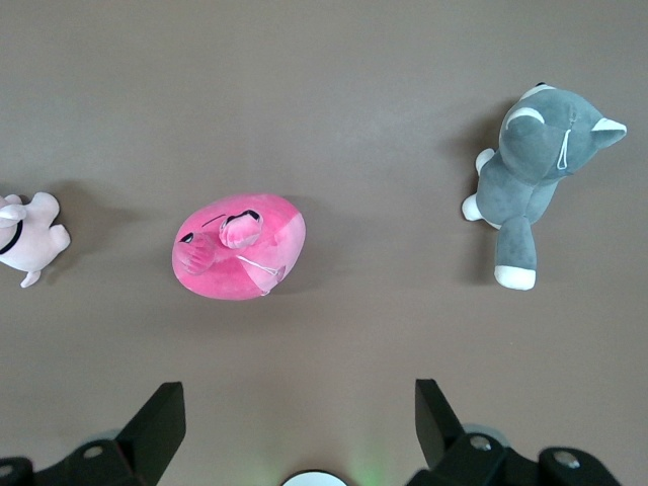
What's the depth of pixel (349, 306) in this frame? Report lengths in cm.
Around 64.2 cm.

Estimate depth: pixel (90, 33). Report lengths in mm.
About 577 mm.

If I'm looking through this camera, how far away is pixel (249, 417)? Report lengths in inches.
About 26.7 in.

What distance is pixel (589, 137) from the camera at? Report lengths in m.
The camera is 0.450 m from pixel (589, 137).

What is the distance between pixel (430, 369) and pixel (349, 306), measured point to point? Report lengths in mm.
Best guess: 176 mm.

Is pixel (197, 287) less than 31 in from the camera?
yes

